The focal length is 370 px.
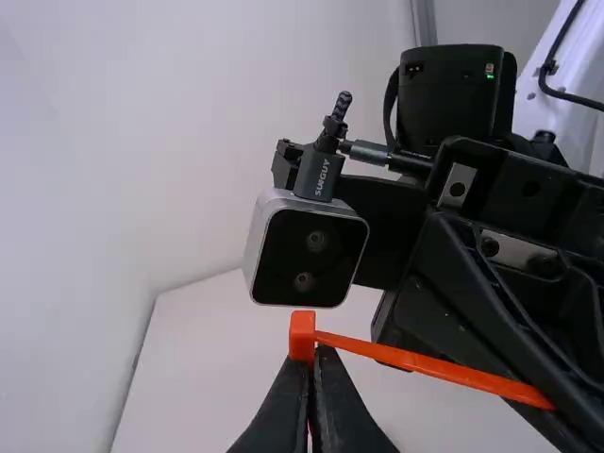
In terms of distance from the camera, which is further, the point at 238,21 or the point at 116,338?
the point at 238,21

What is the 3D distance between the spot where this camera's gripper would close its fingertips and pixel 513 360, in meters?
0.052

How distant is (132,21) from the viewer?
71.6 cm

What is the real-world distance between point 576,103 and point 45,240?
28.22 inches

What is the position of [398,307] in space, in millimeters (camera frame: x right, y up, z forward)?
(35, -30, 144)

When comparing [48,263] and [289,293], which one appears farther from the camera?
[48,263]

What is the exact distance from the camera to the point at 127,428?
58.0 centimetres

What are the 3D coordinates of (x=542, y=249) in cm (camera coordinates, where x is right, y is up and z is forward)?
(8.2, -0.7, 12.9)

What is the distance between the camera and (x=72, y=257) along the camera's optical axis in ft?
2.157

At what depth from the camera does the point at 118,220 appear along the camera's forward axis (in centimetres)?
86.1

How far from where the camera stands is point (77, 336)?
1.956ft

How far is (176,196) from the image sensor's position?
0.870 metres

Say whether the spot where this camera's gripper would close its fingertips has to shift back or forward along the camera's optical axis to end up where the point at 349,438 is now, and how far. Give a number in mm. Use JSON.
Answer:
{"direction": "back", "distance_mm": 40}

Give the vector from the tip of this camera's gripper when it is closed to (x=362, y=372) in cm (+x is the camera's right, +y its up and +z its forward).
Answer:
(8.0, -18.2, 46.5)

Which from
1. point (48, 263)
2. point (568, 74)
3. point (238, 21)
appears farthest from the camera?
point (238, 21)

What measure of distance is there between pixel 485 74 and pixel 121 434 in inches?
26.74

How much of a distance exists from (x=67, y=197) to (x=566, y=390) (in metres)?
0.825

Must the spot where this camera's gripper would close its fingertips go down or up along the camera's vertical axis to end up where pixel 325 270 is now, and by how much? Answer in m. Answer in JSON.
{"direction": "up", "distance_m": 0.019}

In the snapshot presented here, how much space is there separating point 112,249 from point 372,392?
0.635 meters

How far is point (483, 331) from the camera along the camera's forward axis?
0.104 m

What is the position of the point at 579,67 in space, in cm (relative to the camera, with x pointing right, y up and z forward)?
(19.2, 11.6, 26.0)

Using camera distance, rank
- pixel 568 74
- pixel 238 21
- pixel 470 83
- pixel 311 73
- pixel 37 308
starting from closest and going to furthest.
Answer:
pixel 470 83 < pixel 568 74 < pixel 37 308 < pixel 238 21 < pixel 311 73

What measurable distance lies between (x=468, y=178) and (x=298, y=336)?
0.339 feet

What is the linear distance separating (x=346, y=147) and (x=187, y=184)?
0.750 m

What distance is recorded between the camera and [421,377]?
20.61 inches

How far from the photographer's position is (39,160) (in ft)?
2.154
